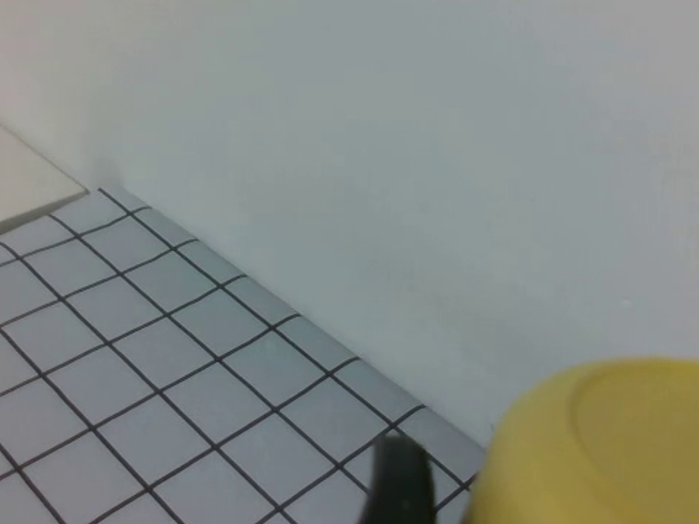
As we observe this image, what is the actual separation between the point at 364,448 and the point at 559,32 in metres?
0.219

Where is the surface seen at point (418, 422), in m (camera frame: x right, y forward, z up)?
(0.034, 0.436, -0.079)

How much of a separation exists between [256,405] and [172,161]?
0.155 m

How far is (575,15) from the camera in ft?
0.968

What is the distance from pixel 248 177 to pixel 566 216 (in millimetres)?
189

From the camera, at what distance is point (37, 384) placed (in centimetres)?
43.3

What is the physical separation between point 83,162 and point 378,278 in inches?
10.12

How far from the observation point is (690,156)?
11.22 inches

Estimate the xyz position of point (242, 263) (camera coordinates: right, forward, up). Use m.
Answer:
(-0.062, 0.507, -0.001)

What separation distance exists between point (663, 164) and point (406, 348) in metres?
0.172

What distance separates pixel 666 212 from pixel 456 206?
0.090 meters

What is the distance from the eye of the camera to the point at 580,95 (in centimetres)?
30.5

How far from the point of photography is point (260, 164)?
17.65 inches

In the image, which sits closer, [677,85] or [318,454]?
[677,85]

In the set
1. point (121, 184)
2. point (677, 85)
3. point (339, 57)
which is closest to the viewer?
point (677, 85)

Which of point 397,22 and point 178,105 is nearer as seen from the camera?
point 397,22

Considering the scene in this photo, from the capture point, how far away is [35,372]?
17.32 inches

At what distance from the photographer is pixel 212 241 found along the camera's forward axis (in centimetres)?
51.7

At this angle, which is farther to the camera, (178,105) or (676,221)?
(178,105)

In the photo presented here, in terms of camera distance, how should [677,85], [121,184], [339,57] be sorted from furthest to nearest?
1. [121,184]
2. [339,57]
3. [677,85]

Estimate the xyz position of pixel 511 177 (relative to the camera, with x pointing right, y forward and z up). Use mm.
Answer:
(62, 339, 32)

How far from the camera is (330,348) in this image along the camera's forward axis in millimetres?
472

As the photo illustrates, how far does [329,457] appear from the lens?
1.379 feet
